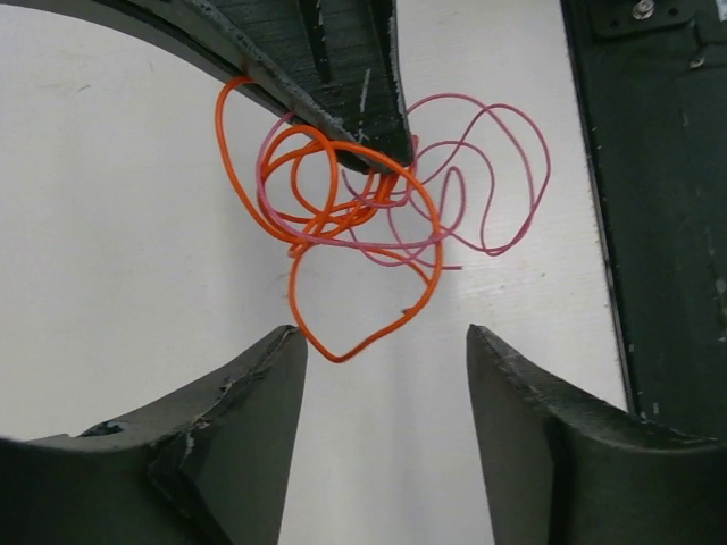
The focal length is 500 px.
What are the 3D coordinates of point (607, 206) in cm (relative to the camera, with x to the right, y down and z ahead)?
(16.9, -4.6, 33.2)

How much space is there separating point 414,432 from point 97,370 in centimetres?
26.0

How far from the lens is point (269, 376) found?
0.108 meters

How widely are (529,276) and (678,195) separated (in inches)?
4.50

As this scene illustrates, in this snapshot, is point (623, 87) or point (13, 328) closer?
point (623, 87)

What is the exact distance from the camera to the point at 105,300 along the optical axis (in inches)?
16.28

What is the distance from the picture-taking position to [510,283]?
34.0cm

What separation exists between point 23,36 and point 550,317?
1.736 feet

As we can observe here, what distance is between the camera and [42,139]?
1.479 feet

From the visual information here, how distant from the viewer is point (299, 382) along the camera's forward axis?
143 mm

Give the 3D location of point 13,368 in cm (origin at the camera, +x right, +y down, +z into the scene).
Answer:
(-29.4, 8.1, 42.6)

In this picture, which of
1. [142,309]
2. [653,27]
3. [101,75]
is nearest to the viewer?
[653,27]

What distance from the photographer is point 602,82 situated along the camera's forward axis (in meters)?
0.345

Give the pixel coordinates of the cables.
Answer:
(357, 217)

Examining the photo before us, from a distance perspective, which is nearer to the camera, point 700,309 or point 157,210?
point 700,309

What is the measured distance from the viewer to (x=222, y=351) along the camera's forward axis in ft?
1.256

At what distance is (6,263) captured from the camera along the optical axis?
17.42 inches

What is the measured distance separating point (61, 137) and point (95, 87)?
0.053 metres
